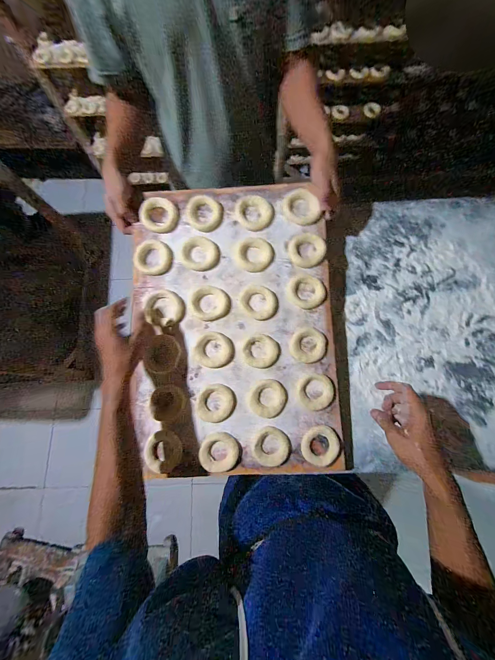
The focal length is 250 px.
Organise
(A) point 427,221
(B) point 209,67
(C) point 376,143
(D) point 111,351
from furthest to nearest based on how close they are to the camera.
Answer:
(C) point 376,143, (A) point 427,221, (B) point 209,67, (D) point 111,351

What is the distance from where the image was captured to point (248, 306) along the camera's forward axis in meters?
0.529

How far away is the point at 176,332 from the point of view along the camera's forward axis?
0.530 m

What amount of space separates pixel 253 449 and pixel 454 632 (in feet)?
1.088

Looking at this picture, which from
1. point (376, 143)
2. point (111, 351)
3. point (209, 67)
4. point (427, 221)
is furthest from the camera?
point (376, 143)

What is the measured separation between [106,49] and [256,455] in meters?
0.853

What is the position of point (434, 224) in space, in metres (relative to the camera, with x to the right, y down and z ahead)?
(0.471, -0.265, 0.628)

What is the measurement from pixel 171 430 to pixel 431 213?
80.9cm

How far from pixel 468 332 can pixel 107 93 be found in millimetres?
983

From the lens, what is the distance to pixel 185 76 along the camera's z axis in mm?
511

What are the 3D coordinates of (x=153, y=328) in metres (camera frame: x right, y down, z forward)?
(-0.198, -0.002, 0.525)

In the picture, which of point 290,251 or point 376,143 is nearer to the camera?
point 290,251

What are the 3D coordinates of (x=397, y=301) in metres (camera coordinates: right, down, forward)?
(0.351, -0.066, 0.586)

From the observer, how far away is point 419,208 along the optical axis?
64.1 centimetres

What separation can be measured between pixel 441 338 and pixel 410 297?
0.111 m

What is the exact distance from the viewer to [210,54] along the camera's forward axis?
48.6cm

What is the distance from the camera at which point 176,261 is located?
542 mm

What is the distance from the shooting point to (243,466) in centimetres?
48.7

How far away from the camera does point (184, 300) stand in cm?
53.2

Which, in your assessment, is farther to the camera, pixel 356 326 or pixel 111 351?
pixel 356 326

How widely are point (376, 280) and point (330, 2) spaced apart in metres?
1.050

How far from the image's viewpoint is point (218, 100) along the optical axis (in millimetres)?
543
